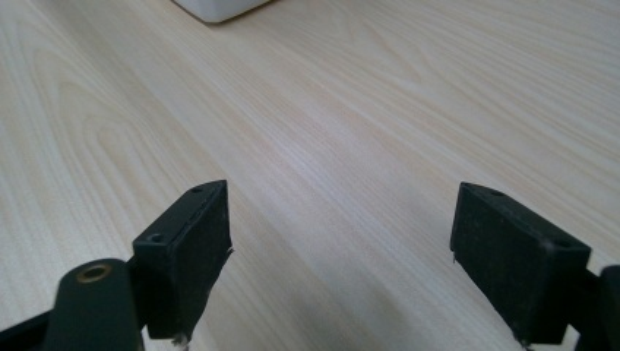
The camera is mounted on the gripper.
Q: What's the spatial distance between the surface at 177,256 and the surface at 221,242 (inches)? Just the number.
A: 1.0
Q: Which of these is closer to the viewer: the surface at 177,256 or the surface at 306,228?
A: surface at 177,256
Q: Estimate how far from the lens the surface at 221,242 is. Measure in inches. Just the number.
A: 3.6
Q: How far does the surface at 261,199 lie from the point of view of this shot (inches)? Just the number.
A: 6.1
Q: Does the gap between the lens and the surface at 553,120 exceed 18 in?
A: Nope
